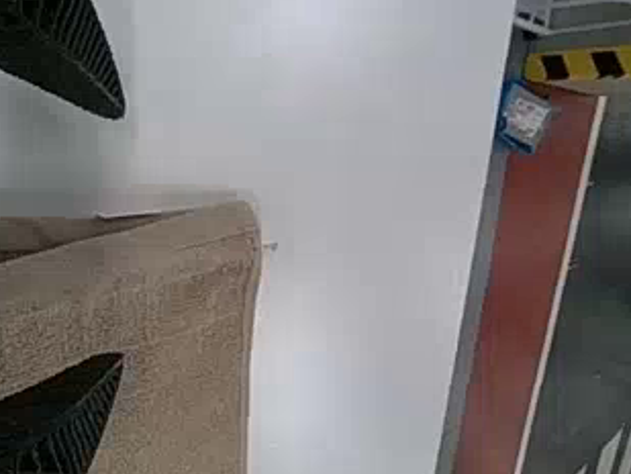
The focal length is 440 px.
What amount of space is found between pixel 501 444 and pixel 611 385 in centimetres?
202.2

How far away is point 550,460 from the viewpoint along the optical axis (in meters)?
3.447

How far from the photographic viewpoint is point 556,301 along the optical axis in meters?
2.762

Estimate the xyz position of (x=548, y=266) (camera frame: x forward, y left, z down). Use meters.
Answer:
(2.558, -1.330, 0.170)

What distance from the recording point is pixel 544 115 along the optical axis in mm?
1746

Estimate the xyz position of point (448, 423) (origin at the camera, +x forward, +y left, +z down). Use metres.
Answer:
(2.214, -0.659, 0.930)

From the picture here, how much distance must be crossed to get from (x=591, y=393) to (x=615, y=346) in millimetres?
485

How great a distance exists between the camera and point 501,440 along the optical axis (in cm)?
274.4

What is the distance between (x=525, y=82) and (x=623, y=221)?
1.847 meters

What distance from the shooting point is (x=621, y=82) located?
1.932 meters

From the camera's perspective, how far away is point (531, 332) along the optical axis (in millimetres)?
2641

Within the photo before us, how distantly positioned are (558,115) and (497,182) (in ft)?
1.912

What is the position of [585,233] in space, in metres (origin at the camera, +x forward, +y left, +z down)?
(2.799, -1.685, -0.019)

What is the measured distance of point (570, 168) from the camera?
95.83 inches

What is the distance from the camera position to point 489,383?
243.1cm

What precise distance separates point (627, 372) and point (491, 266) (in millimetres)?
3348

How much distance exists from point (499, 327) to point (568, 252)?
0.774 meters

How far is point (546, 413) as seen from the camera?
3.137 m
